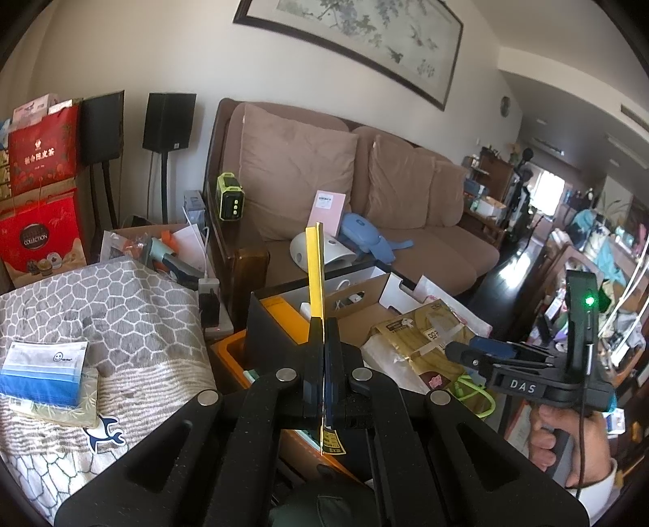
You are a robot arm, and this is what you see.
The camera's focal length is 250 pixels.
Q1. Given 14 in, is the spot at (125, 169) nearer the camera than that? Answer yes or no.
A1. No.

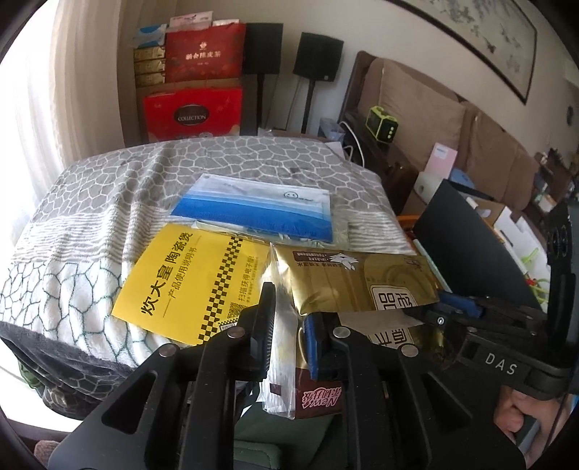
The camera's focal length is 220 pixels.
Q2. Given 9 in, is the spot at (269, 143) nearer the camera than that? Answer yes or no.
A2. No.

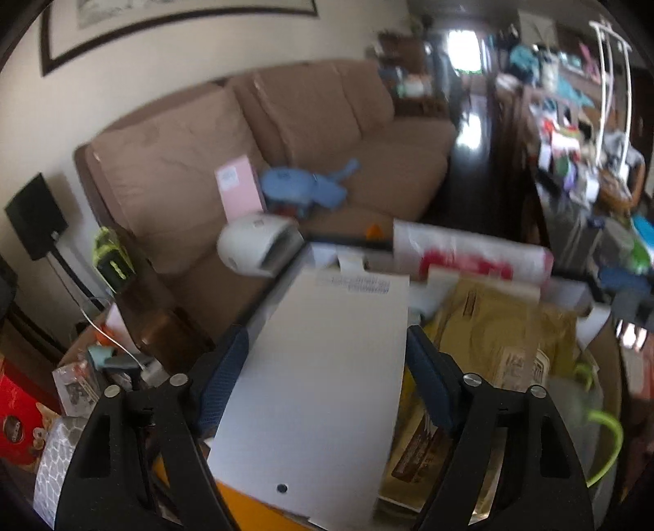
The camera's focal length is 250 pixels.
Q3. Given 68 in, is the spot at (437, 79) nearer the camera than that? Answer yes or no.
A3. No.

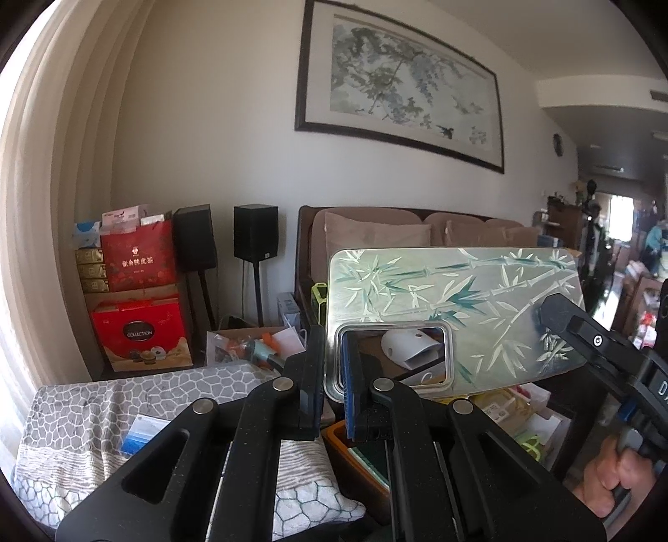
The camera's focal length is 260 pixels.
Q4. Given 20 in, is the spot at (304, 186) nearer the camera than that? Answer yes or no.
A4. No.

